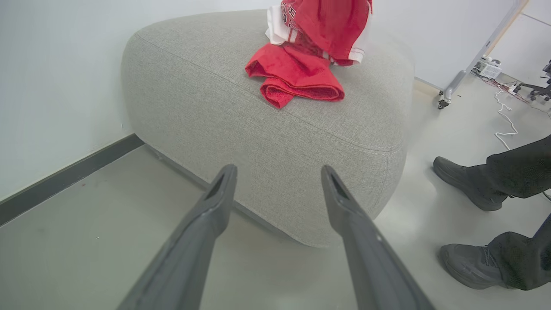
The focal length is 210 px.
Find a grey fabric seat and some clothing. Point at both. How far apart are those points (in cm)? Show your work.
Grey fabric seat: pixel (203, 117), depth ≈ 34.1 cm
Clothing: pixel (504, 171), depth ≈ 63.2 cm
Gap across the image ≈ 84.6 cm
Depth gap = 63.2 − 34.1 = 29.1 cm
Total distance = √(gap across the image² + depth gap²) = √(84.6² + 29.1²) = 89.5 cm
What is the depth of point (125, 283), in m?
0.373
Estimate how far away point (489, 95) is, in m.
1.999
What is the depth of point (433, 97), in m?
1.499
